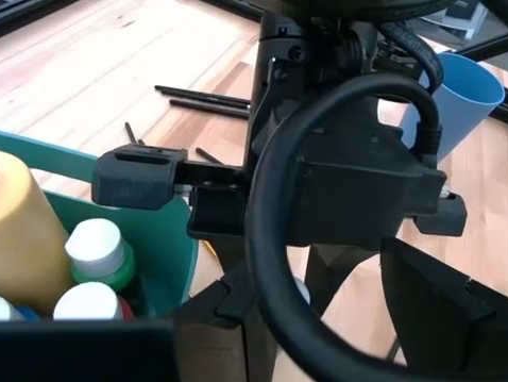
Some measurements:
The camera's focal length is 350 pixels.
> which way does the blue cup need to move to get to the teal bin near (x=153, y=229)? left or right?
A: right
B: left
B
> The blue cup is the target. Which way does the white cap near (x=89, y=302) have to move in the image to reach it, right or left?
A: left
B: right
B
> Judging by depth from the camera, is the white cap near (x=89, y=302) farther or closer than the blue cup?
A: farther
B: closer
B
> If the robot picked up the blue cup and set it down at the teal bin near (x=153, y=229), would the object move farther from the camera or closer to the camera?
A: farther
B: closer
B
